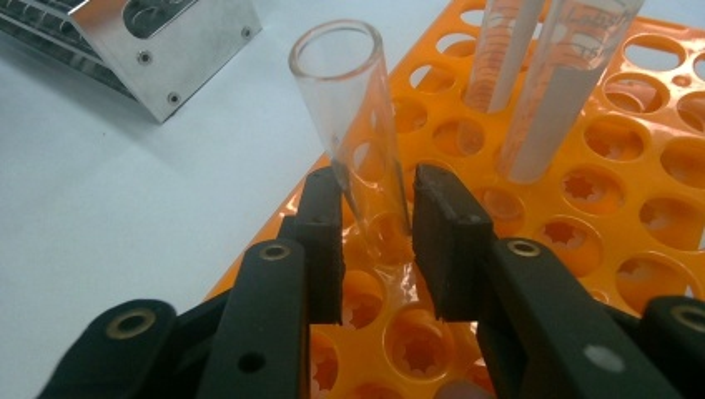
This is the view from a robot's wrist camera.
Measured from the camera, the closer of the point at 599,148 and the point at 692,285 is the point at 692,285.
For the point at 582,44 versus the point at 494,29, closer to the camera is the point at 582,44.
The depth of the orange rack at 614,192 is 111 millimetres.
Looking through the camera, the point at 268,93 is about 226 millimetres away.
The camera sees the point at 459,52 at a depth of 152 millimetres.
The point at 50,361 sits 160 millimetres from the camera.
Straight-line distance, the point at 692,285 to the point at 268,93: 213 millimetres.
